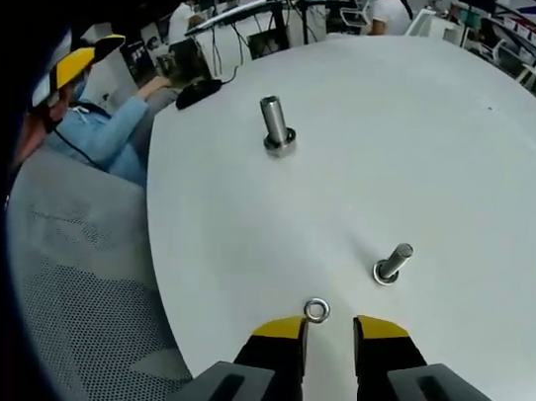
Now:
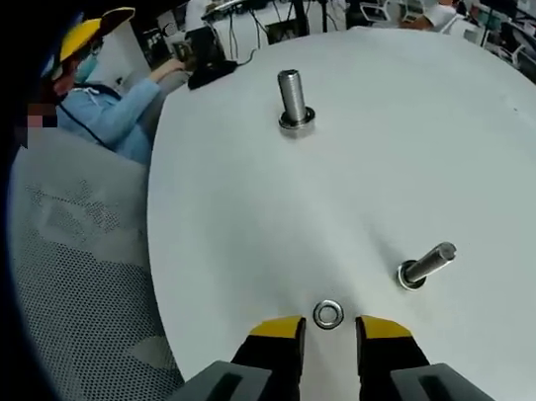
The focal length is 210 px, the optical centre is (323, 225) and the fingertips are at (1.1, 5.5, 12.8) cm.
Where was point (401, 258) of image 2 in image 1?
[375, 258]
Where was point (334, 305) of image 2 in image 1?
[322, 302]
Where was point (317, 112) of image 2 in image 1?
[297, 130]
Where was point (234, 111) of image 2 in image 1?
[222, 131]
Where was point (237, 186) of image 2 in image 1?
[229, 203]
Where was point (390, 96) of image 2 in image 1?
[365, 109]
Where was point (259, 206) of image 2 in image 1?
[250, 221]
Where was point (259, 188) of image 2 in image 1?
[249, 204]
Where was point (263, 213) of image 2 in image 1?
[254, 227]
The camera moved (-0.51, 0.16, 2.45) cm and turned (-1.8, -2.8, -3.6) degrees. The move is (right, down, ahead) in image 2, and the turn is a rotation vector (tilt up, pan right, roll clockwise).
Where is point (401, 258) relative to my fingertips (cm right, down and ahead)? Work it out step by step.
Same point in image 1: (375, 258)
Lens distortion: too large to triangulate
Depth ≈ 13.7 cm
Right of the camera ≈ 5.4 cm
Down from the camera ≈ 2.3 cm
From the fingertips = (right, down, depth) - fingertips = (5.4, 2.3, 13.7) - (1.1, 5.5, 12.8) = (4.3, -3.2, 0.9) cm
Between the fingers? no
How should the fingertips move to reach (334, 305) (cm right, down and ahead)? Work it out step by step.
Same point in image 1: (322, 302)
Lens distortion: too large to triangulate
Depth ≈ 12.7 cm
Right of the camera ≈ 0.7 cm
Down from the camera ≈ 5.1 cm
From the fingertips = (right, down, depth) - fingertips = (0.7, 5.1, 12.7) - (1.1, 5.5, 12.8) = (-0.4, -0.4, -0.1) cm
Between the fingers? yes
